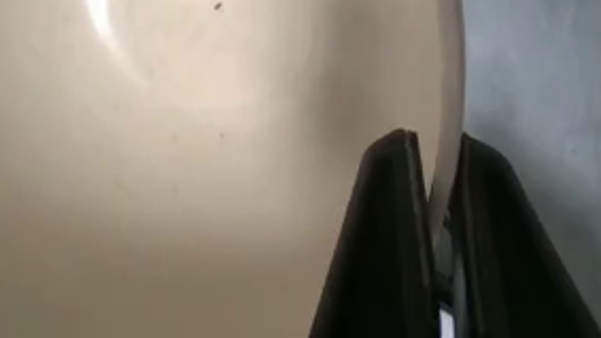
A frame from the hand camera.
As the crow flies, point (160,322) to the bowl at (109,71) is 0.070 meters.
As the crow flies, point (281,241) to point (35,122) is 0.075 meters.
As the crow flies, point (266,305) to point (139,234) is 0.042 meters.
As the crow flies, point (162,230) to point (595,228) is 0.578 meters.
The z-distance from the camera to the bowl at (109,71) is 0.196 meters.
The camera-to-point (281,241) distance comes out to 0.169 meters.
